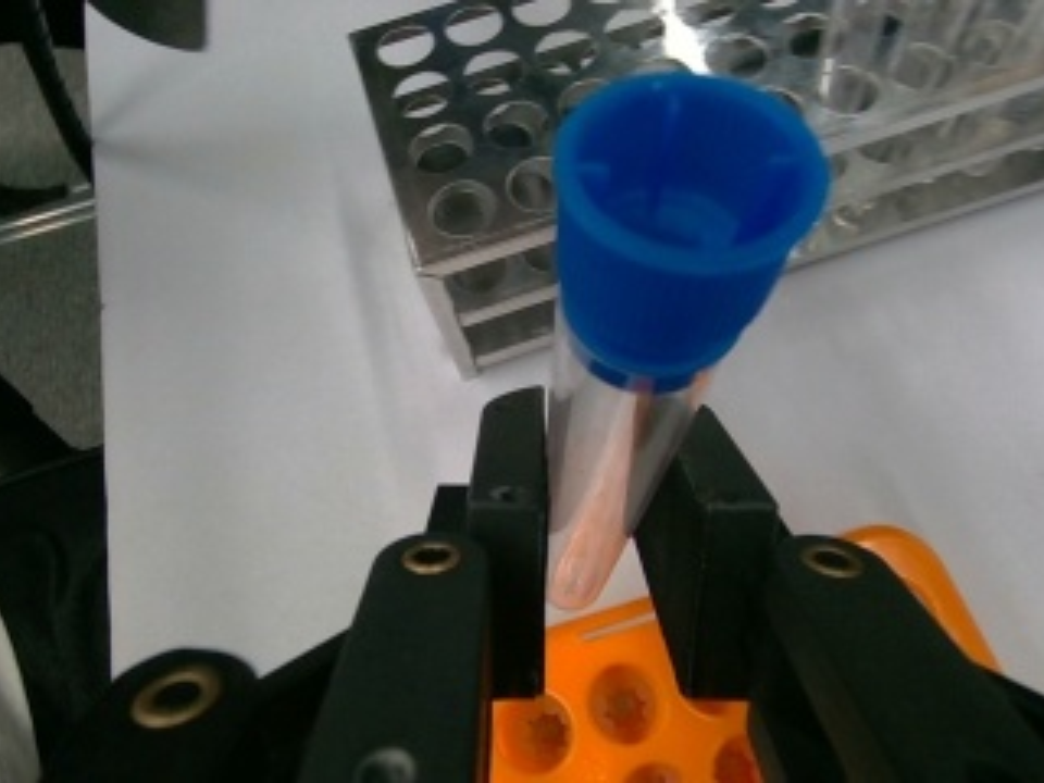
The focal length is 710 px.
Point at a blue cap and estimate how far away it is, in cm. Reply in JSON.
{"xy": [690, 164], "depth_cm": 4.9}
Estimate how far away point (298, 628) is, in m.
0.232
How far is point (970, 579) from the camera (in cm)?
21.5
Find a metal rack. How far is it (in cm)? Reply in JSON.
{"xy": [967, 99], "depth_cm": 20.1}
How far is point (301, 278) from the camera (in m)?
0.289
